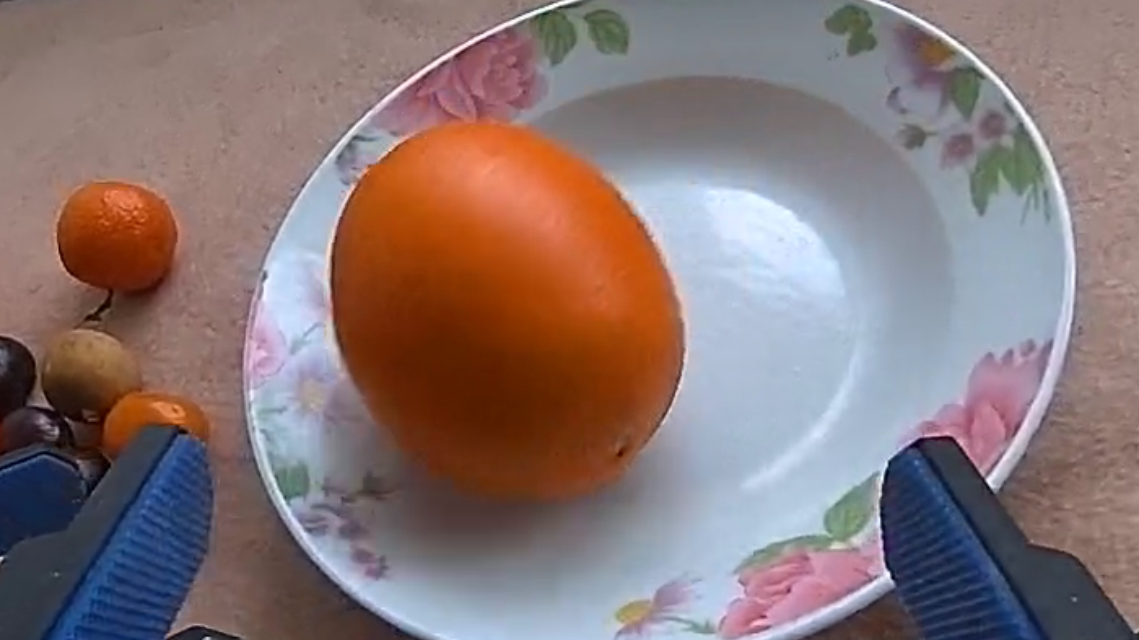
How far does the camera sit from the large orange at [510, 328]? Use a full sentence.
The depth of the large orange at [510, 328] is 169 millimetres.
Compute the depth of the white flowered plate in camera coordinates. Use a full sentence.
The white flowered plate is at a depth of 224 millimetres.
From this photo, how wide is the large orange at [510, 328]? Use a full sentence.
Measured across, the large orange at [510, 328] comes to 74 millimetres.
